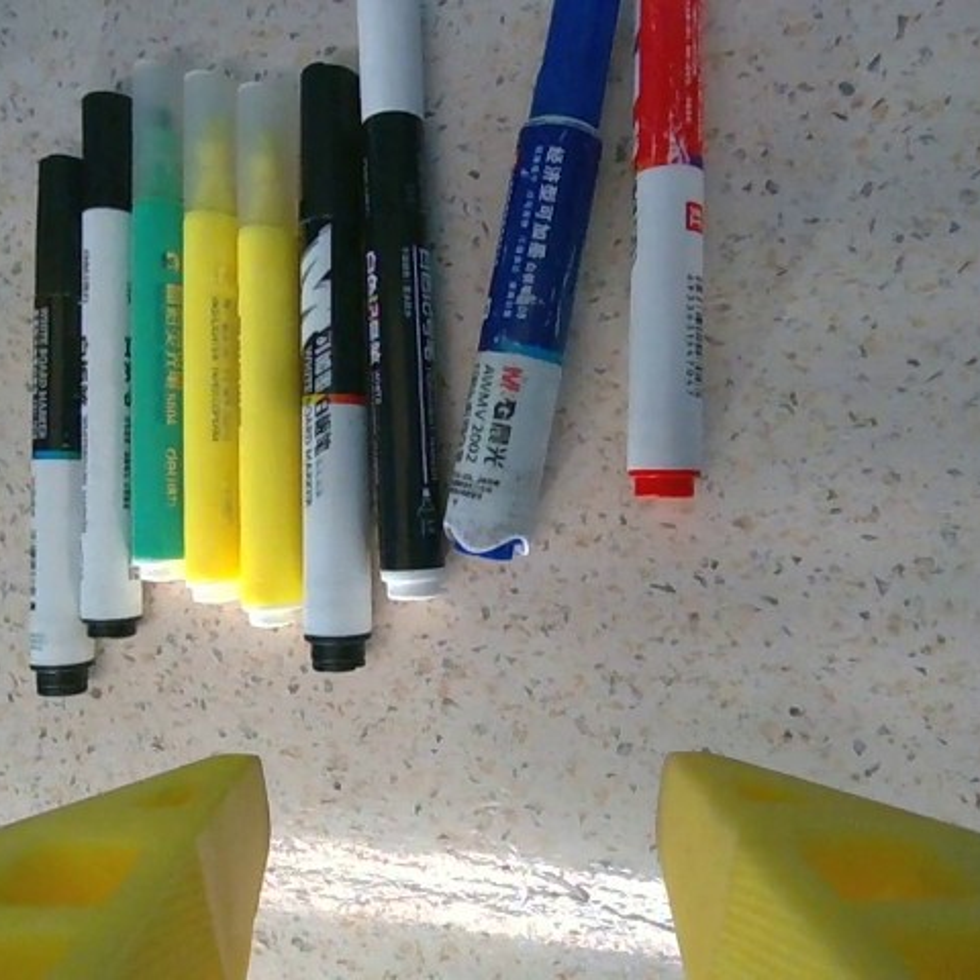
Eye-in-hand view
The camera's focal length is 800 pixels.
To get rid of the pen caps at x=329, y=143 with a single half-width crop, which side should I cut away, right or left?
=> left
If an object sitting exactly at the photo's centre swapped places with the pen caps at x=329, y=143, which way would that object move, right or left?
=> left
